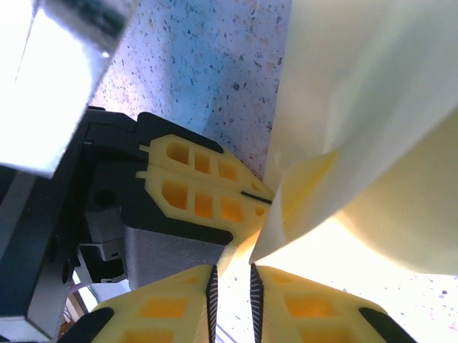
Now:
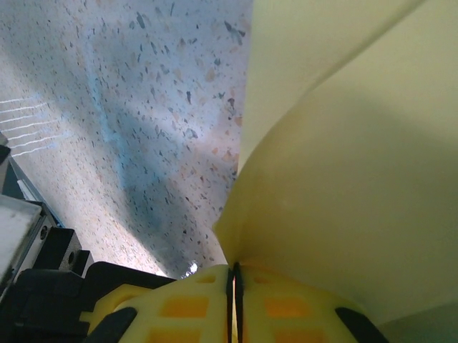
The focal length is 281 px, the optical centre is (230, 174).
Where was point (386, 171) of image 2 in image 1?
out of view
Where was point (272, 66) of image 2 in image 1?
out of view
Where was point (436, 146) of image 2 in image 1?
out of view
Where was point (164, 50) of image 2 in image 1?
out of view
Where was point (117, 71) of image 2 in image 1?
out of view
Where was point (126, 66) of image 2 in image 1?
out of view
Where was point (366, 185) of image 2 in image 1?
out of view
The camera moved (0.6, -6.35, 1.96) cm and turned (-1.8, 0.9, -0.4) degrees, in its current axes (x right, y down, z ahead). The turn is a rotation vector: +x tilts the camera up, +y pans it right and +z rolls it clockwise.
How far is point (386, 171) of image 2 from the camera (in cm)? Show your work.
Match in image 1: out of view, so can't triangulate
Depth ~ 5.1 cm
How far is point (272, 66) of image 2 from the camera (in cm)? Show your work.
Match in image 1: out of view, so can't triangulate
Depth ~ 6.0 cm
